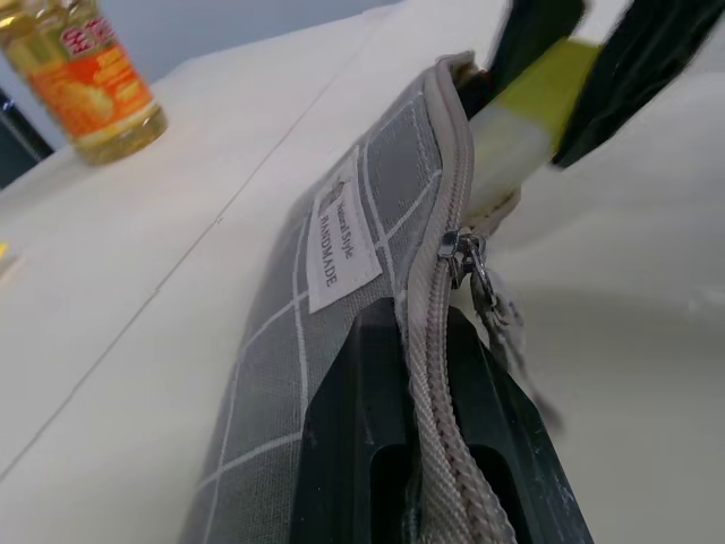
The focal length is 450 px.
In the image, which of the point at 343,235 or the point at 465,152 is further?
the point at 343,235

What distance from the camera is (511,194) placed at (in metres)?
0.128

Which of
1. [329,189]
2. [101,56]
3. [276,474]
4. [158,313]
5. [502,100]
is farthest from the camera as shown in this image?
[101,56]

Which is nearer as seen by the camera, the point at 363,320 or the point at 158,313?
the point at 363,320

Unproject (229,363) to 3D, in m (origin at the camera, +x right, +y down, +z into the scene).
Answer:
(-0.057, 0.038, 0.192)

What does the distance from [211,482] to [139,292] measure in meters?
0.153

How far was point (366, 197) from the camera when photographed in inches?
5.38

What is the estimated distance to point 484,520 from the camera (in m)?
0.054

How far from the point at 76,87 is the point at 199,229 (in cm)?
24.9

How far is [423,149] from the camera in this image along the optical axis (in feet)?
0.397

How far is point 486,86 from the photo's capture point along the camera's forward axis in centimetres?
14.6

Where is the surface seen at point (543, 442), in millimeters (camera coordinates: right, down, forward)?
(25, 23, 61)

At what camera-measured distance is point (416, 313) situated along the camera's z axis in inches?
2.82

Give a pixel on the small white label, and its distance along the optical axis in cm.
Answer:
(337,244), 13.6 cm

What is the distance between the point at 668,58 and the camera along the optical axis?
0.103 meters

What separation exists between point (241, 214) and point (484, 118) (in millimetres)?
195

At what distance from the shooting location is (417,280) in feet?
0.251

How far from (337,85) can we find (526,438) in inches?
16.31
